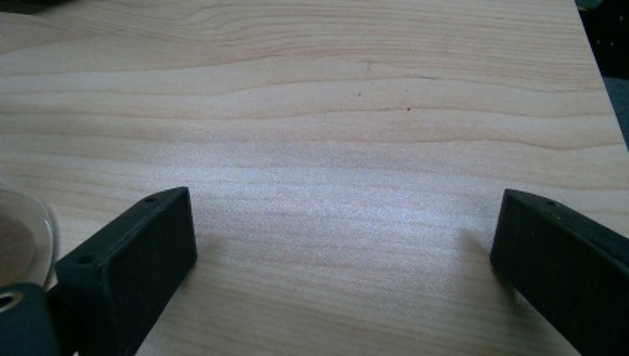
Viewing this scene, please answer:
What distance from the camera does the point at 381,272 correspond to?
0.402ft

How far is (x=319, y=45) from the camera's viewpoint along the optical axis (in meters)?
0.187

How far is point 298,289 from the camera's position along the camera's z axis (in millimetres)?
119

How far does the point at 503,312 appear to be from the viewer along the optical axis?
118mm

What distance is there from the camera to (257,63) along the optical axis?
0.182 meters

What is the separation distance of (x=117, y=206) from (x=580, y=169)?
20.4cm

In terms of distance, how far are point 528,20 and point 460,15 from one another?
0.038m

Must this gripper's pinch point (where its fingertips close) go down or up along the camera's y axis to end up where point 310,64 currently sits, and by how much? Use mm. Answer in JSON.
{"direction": "up", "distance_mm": 70}

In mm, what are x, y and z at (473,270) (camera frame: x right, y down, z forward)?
(61, 35, 123)

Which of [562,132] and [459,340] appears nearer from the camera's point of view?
[459,340]

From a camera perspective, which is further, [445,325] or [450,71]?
[450,71]

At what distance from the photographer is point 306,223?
133 mm

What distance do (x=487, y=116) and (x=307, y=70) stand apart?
3.74 inches

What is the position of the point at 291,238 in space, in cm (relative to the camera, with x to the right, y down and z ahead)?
(-0.9, 2.4, 13.0)

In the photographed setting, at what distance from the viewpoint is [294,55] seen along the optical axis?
18.2 cm

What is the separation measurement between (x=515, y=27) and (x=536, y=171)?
0.099 metres

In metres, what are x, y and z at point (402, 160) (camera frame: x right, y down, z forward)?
(0.040, -0.008, 0.147)

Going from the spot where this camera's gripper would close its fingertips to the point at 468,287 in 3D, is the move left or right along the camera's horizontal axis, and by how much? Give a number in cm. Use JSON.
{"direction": "right", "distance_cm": 4.8}

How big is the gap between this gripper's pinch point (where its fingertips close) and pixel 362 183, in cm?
3.2

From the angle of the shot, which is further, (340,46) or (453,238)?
(340,46)

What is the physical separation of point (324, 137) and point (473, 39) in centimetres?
11.3

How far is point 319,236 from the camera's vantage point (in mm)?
130

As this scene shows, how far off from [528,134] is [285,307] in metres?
0.136

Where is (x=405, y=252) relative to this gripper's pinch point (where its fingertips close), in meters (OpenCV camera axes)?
(0.027, 0.023, 0.014)

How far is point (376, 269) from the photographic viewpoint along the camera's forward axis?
123mm
